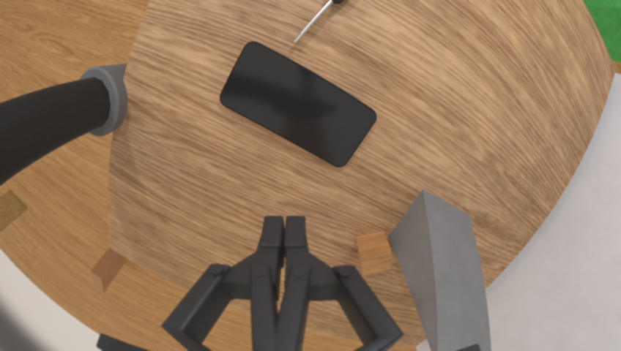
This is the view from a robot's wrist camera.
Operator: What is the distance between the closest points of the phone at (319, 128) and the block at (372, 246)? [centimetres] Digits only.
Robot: 11
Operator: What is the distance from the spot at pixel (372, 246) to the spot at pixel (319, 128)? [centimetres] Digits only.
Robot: 16
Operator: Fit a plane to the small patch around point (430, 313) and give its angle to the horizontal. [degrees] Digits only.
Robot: 90
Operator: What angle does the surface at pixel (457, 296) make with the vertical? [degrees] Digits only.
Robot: 23
